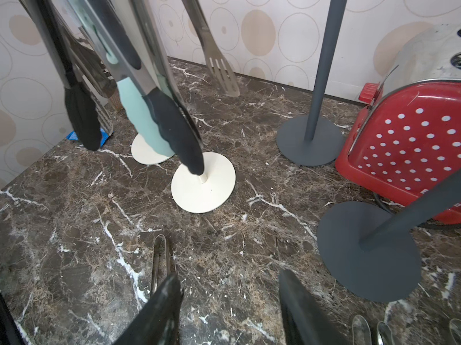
In this picture, the toaster is left of the gripper or right? Answer in a sentence.
The lateral correction needed for the toaster is to the right.
Looking down the gripper's axis, how far ahead of the tips is the toaster? No need to be exact. Answer in a sentence.
The remaining forward travel before the fingers are even with the toaster is 16 centimeters.
Up or down relative to the camera picture to get the arm pointing at the toaster? Answer in a sentence.
Seen from the hand camera, aiming at the toaster calls for a shift up.
